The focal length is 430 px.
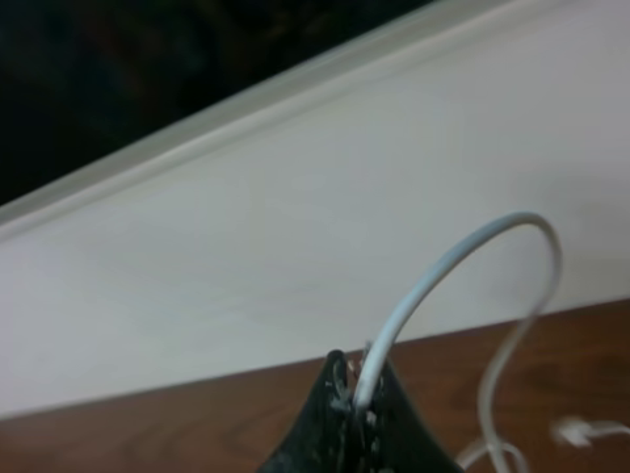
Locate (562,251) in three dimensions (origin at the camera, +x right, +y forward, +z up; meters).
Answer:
(0.270, 0.444, -0.017)

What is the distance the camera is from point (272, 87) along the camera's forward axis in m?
0.404

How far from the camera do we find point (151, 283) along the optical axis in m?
0.556

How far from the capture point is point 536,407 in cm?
44.1

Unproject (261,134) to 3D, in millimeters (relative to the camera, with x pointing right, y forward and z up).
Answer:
(-50, 409, 97)

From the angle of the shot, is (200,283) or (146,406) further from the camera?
(146,406)

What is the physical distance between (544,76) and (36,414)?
102.1 centimetres

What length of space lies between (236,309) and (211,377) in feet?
0.633

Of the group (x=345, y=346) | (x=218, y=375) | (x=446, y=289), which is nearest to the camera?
(x=446, y=289)

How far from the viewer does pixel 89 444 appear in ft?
2.400

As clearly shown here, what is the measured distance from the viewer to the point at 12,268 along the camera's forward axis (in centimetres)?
57.6

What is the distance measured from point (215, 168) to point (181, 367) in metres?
0.386

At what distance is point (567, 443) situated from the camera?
0.405m

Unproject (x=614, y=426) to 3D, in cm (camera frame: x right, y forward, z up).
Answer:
(29.5, 39.6, -18.7)

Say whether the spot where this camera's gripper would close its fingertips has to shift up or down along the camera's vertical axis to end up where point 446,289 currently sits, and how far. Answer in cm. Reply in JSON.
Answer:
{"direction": "down", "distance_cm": 2.9}

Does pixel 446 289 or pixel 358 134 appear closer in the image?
pixel 358 134

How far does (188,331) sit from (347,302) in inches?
9.42

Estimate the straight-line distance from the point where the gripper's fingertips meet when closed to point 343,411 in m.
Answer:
0.024

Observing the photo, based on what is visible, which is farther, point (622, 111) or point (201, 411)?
point (201, 411)

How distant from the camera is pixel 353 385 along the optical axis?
0.081 m

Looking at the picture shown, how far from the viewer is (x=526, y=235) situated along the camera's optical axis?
43.5 cm

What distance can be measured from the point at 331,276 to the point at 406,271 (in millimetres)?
88

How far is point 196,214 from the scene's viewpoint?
0.474 metres

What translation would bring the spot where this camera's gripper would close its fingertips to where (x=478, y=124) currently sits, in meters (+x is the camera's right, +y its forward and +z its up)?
(0.137, 0.270, 0.133)

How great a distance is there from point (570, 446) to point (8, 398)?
3.074ft

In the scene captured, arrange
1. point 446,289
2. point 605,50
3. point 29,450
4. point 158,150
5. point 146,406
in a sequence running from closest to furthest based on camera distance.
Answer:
point 605,50 → point 158,150 → point 446,289 → point 146,406 → point 29,450

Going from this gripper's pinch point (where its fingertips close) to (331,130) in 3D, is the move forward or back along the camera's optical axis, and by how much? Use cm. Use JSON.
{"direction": "forward", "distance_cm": 29.5}
